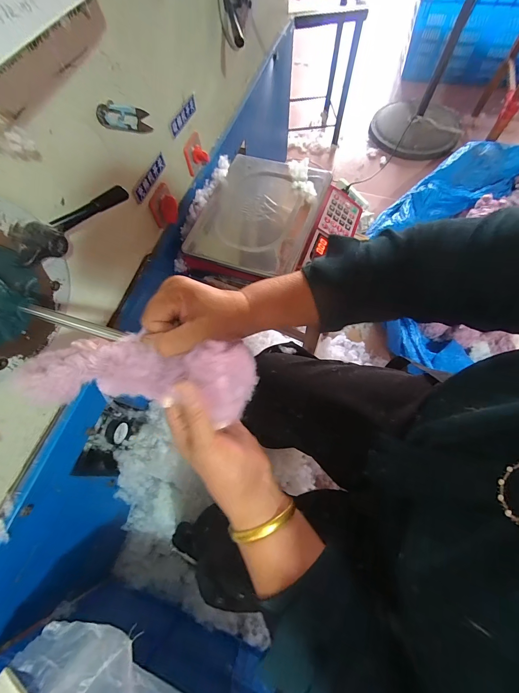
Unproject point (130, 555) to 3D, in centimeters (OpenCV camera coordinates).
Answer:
(-32.7, 52.7, 76.6)

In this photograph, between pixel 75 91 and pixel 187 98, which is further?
pixel 187 98

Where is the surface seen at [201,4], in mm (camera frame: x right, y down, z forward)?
(-101, -592, 524)

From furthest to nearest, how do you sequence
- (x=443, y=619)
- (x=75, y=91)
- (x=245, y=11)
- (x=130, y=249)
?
(x=245, y=11) > (x=130, y=249) > (x=75, y=91) > (x=443, y=619)

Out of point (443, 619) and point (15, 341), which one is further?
point (15, 341)

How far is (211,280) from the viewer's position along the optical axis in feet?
2.261

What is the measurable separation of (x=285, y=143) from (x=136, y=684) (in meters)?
1.793

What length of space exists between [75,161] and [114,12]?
0.601ft

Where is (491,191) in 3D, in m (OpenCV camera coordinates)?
(0.904, -0.600, 1.177)

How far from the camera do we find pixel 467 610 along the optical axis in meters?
0.169

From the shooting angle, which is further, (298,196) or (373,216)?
(373,216)

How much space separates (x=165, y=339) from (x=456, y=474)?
0.799ft

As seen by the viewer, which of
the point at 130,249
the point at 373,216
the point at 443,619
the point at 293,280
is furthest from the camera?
the point at 373,216

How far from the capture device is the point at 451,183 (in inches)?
47.95

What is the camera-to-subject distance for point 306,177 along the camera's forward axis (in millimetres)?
646

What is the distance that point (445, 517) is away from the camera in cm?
20.3

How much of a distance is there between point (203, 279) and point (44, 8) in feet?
1.514

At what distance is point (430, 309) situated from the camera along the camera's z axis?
30.7cm

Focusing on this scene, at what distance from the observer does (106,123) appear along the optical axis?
15.50 inches

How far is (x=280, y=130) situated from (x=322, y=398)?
4.643 feet

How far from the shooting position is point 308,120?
1530 mm

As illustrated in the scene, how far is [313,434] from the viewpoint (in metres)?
0.449

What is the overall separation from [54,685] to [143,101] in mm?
804
